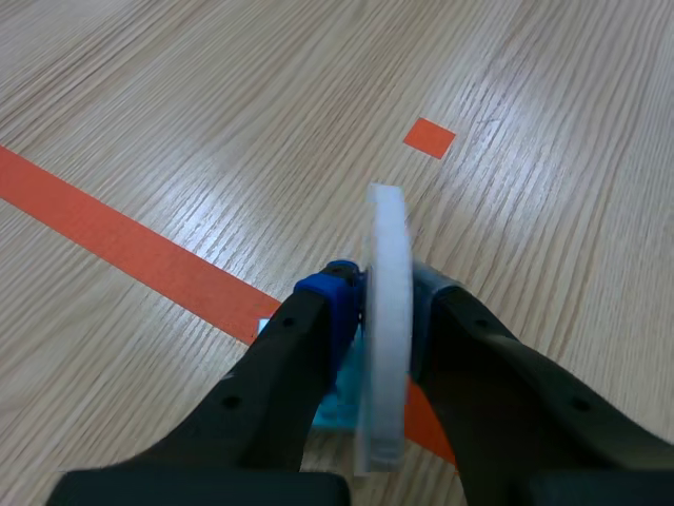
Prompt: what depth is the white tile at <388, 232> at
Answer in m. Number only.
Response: 0.118

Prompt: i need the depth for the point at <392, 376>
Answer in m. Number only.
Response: 0.104

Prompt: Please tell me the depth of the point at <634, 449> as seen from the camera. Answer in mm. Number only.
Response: 67

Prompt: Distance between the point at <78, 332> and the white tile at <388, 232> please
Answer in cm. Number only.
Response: 11.7

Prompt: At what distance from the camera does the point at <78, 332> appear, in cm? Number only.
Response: 14.8

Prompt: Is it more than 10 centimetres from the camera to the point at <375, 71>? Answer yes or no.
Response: Yes.

